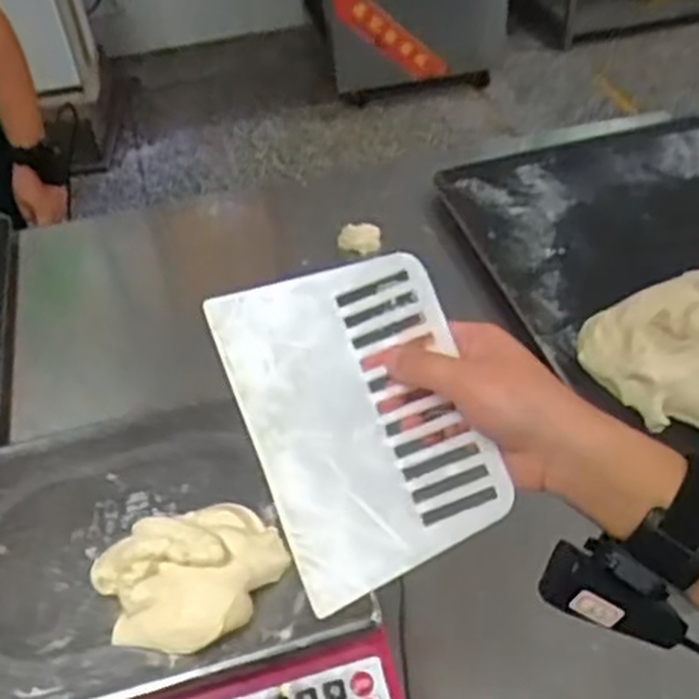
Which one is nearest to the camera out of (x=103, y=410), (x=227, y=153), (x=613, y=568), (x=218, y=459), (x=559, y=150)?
(x=613, y=568)

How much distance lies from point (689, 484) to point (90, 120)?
2269 mm

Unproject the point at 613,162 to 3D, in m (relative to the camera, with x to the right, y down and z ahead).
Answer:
(0.349, -0.247, 1.107)

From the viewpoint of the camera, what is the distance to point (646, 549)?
39.2 cm

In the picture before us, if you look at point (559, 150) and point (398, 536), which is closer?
point (398, 536)

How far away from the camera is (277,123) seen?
2.516 meters

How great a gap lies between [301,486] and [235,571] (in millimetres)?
122

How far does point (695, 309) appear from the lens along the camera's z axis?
770 mm

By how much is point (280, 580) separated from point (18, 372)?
41.9 centimetres

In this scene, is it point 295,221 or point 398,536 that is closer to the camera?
point 398,536

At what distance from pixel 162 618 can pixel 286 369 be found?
0.604 ft

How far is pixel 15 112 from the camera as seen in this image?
1209 mm

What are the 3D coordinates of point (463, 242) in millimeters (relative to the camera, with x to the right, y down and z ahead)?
(131, -122, 961)

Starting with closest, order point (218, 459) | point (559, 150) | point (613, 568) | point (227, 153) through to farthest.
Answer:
point (613, 568) < point (218, 459) < point (559, 150) < point (227, 153)

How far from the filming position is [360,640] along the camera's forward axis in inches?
21.14

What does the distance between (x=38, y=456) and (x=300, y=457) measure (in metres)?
0.285

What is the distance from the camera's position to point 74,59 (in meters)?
2.330

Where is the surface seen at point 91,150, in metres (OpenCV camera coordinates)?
(-0.714, -0.551, 2.346)

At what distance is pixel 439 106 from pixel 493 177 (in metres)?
1.924

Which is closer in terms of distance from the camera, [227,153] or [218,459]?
[218,459]

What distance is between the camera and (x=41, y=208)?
1.232m

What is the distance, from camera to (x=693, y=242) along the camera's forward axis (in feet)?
3.221

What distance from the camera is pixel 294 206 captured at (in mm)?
1108
